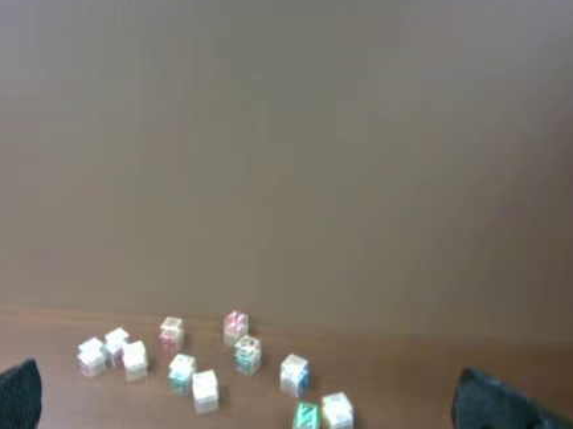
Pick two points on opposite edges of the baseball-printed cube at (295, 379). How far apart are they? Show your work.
Physical span ≈ 5.6 cm
Opposite edges: (295, 355), (295, 396)
Span in pixels = 396 − 355 = 41 px
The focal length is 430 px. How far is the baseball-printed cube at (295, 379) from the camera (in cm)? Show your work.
Distance from the camera = focal length × physical span / span in pixels = 430 × 5.6 / 41 = 58.7 cm
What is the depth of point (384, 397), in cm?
59.1
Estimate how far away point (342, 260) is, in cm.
67.3
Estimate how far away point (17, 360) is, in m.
0.69
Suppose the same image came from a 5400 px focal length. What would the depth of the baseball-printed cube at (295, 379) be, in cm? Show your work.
Distance from the camera = focal length × physical span / span in pixels = 5400 × 5.6 / 41 = 737.6 cm
